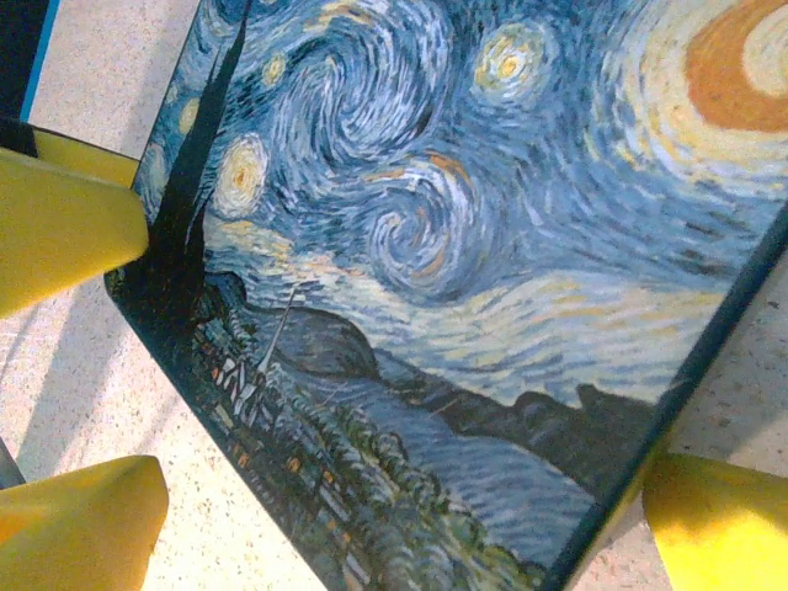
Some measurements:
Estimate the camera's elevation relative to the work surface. 14.8 cm
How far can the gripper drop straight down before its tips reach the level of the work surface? 6.8 cm
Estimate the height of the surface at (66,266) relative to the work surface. 11.1 cm
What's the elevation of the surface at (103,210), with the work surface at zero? 10.5 cm
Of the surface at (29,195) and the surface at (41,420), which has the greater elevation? the surface at (29,195)
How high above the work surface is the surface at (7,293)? 12.0 cm
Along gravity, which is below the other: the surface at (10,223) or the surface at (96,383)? the surface at (96,383)
